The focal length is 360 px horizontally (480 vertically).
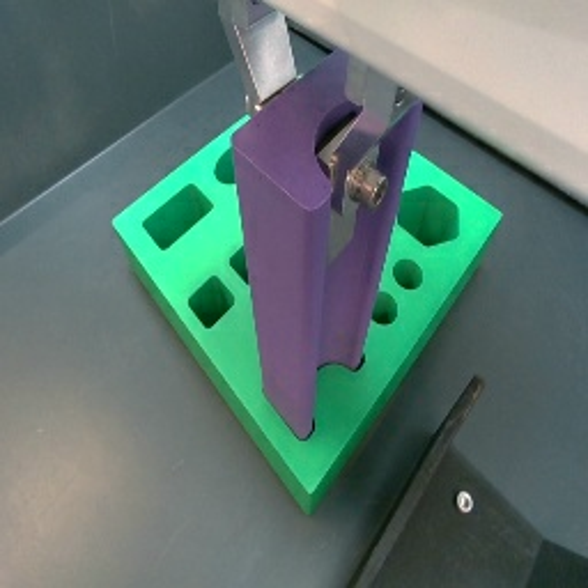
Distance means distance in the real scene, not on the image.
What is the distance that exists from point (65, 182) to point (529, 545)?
1.583ft

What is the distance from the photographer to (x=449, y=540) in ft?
0.740

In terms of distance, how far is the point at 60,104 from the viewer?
0.372m

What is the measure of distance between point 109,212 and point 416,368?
0.320m

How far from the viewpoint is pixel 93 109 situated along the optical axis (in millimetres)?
394

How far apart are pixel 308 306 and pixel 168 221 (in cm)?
21.6

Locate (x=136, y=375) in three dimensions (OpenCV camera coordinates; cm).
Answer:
(-12.2, 5.0, 28.8)

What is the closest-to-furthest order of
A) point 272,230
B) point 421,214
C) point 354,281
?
point 272,230 < point 354,281 < point 421,214

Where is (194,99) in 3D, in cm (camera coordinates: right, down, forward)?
(-11.9, -18.5, 45.4)

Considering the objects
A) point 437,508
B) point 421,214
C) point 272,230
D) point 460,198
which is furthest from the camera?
point 421,214

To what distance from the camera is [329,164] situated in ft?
0.368

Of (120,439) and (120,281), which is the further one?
(120,281)

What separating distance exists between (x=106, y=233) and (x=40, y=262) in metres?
0.064

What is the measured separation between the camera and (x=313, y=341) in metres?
0.150

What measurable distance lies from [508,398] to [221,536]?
8.77 inches

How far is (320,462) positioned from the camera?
206mm

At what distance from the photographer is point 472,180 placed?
37.5 centimetres

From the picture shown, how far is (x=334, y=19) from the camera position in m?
0.079

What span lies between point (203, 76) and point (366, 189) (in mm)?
426

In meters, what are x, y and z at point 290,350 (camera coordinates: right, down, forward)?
(0.001, 0.019, 0.161)

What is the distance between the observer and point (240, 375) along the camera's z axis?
0.760 ft

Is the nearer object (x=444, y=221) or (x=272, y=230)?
(x=272, y=230)

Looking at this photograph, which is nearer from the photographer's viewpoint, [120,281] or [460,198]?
[460,198]
